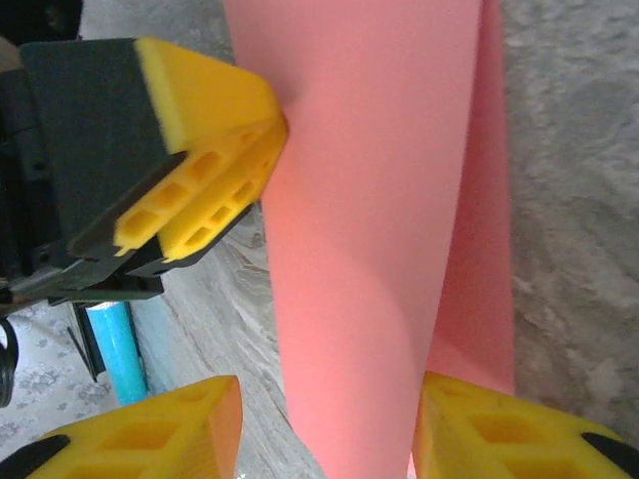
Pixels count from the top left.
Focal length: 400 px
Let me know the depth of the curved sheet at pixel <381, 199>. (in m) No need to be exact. ~0.11 m
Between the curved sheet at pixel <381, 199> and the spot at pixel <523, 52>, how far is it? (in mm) ~49 mm
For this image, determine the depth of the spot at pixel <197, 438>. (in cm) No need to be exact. ~6 cm
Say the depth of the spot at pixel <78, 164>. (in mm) ~98 mm
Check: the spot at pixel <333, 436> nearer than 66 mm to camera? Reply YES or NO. NO
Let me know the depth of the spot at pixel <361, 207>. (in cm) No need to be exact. ~12 cm
